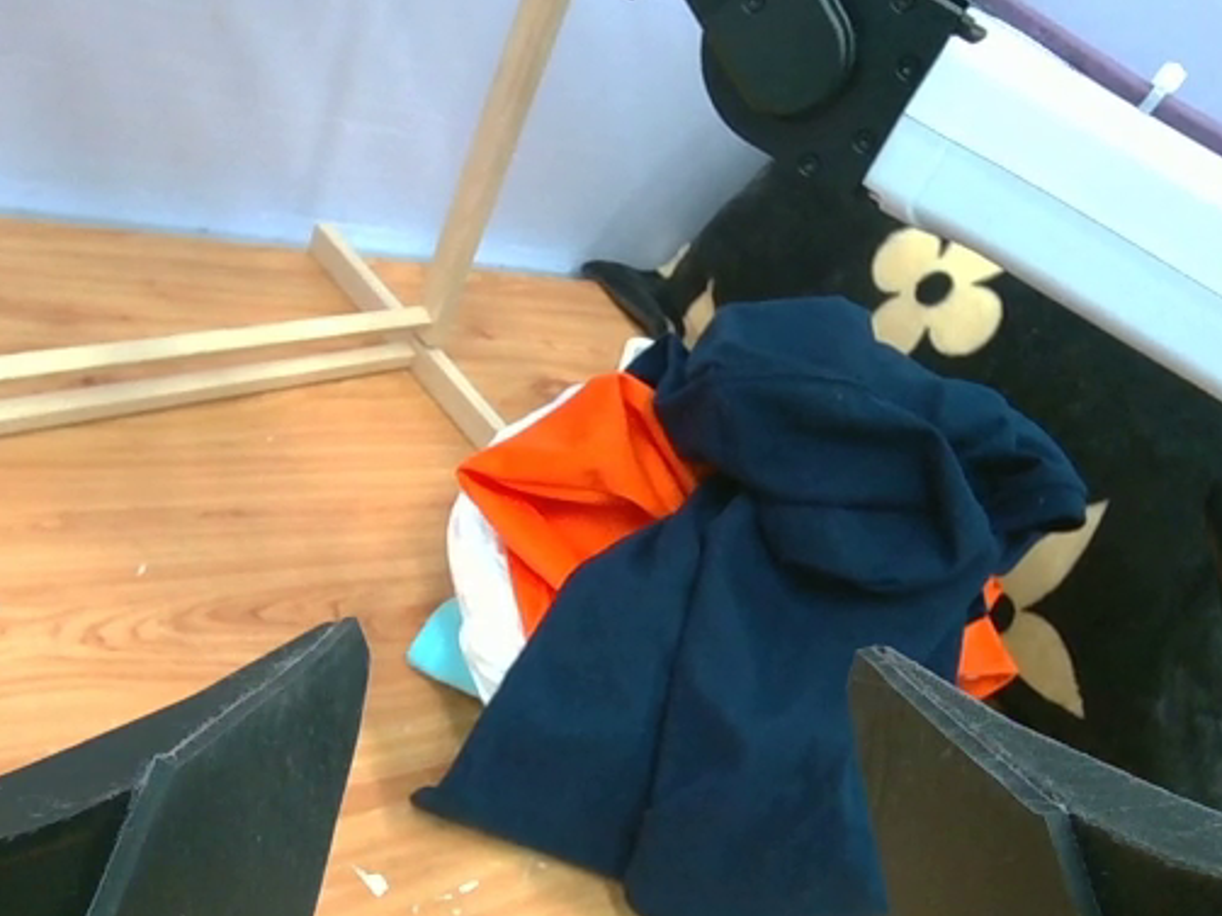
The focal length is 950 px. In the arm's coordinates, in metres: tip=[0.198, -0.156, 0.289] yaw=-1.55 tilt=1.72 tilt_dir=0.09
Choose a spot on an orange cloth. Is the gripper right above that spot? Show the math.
Orange cloth: at (581, 479)
Going straight down, the gripper lands: below the image
Offset right in the image ≈ 0.043 m
Offset up in the image ≈ 0.238 m
Image right, in the arm's axes = (cos(yaw), sin(yaw)) = (cos(-1.55), sin(-1.55)) = (0.021, -1.000)
Image up, in the arm's axes = (-sin(yaw), cos(yaw)) = (1.000, 0.021)
Move = offset right × image right + offset up × image up = 0.043 × (0.021, -1.000) + 0.238 × (1.000, 0.021) = (0.239, -0.038) m
New position = tip + move = (0.198, -0.156) + (0.239, -0.038) = (0.437, -0.194) m
Length of the move = √(0.239² + (-0.038)²) = 0.242 m
Lined up (within 0.02 m)? 0.242 ≥ 0.02, so no
